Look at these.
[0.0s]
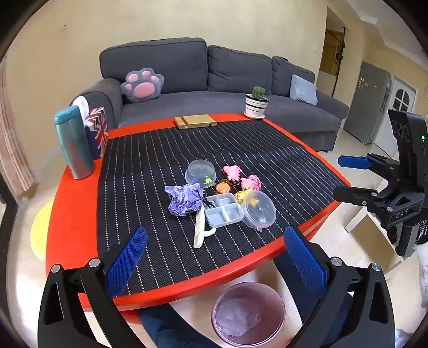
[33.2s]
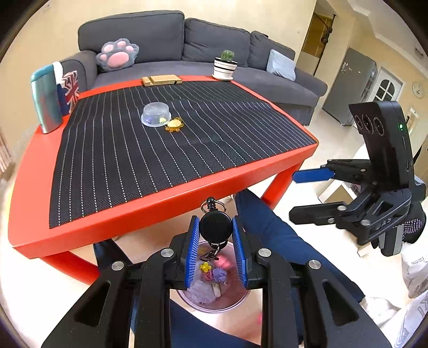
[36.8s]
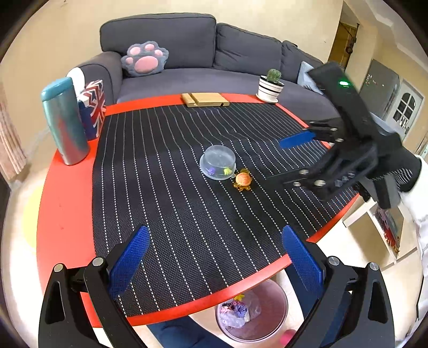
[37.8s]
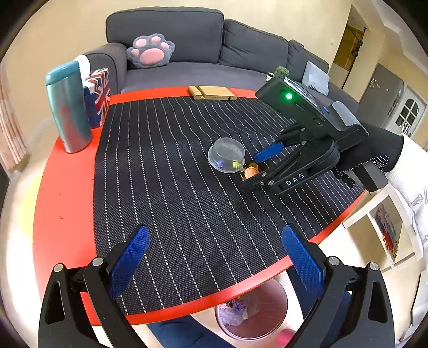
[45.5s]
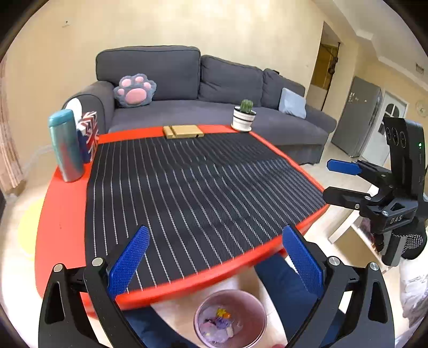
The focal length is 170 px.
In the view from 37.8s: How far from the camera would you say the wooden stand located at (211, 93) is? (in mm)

412

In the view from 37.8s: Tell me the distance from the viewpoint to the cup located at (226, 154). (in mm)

241

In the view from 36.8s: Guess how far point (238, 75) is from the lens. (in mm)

977

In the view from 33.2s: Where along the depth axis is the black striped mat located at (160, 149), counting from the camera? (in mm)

242

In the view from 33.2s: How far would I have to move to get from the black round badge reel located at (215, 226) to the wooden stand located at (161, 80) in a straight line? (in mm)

514

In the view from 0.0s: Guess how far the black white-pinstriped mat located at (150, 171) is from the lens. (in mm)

315

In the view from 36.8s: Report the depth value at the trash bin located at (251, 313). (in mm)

446

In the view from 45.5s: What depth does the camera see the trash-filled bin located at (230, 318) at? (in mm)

453

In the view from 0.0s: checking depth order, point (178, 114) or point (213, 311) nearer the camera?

point (213, 311)

